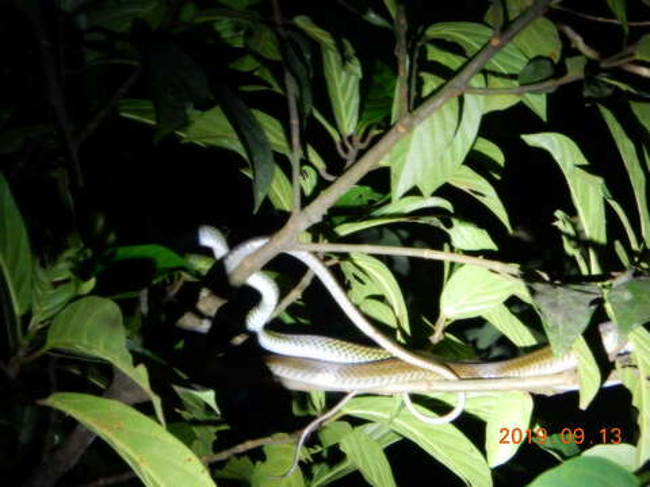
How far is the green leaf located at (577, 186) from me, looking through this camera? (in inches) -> ~23.8 inches
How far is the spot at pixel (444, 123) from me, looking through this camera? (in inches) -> ~20.9 inches
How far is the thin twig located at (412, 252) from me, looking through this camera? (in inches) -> ~21.4 inches
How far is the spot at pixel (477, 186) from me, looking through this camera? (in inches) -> ~24.3 inches
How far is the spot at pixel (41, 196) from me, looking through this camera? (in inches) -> ~25.2 inches
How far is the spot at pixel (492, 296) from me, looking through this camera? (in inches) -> ~25.1 inches
